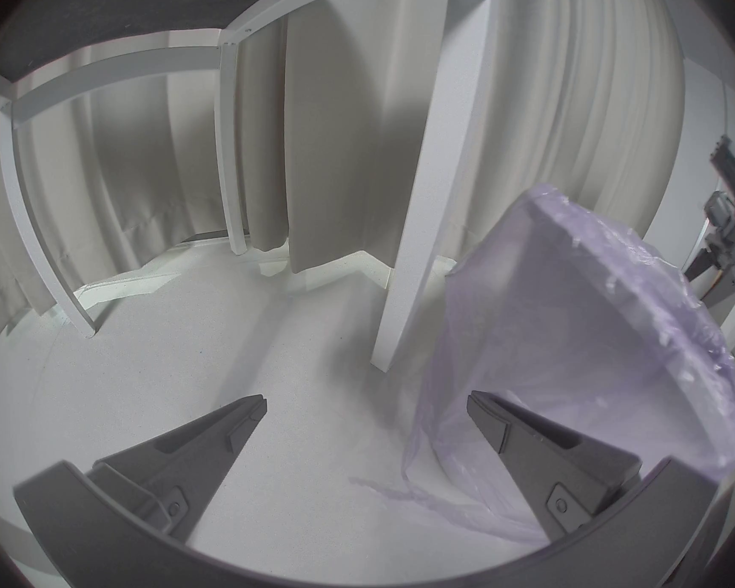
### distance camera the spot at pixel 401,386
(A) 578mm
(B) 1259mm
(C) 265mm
(C) 265mm

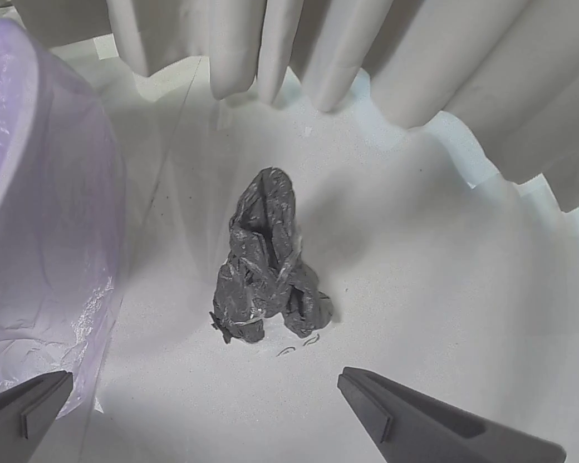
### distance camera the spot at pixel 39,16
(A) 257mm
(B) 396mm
(A) 257mm

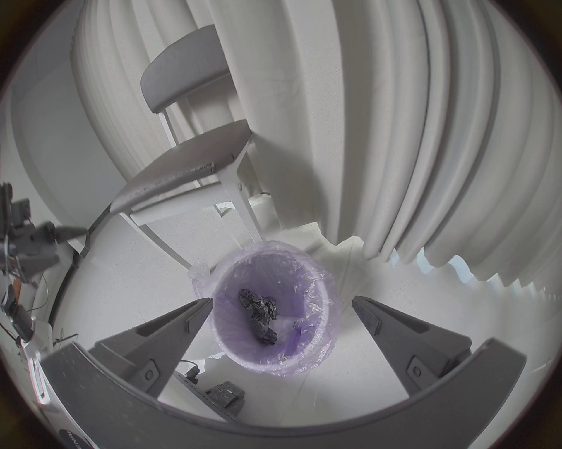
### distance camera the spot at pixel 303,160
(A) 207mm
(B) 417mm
(B) 417mm

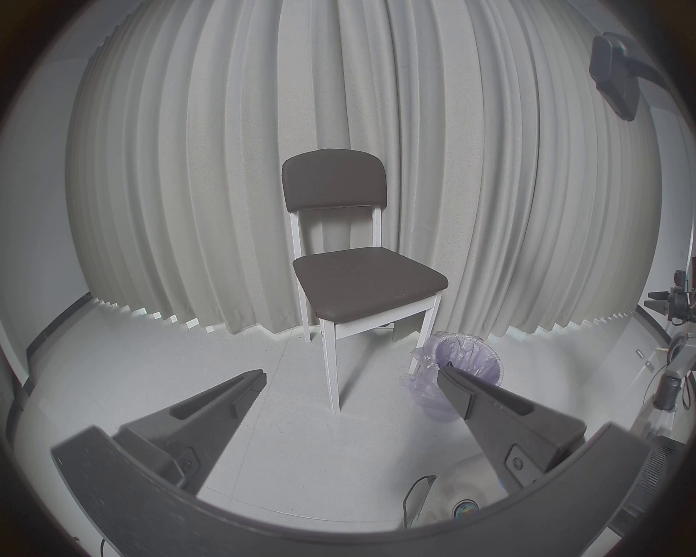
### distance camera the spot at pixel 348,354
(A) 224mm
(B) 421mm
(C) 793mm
(C) 793mm

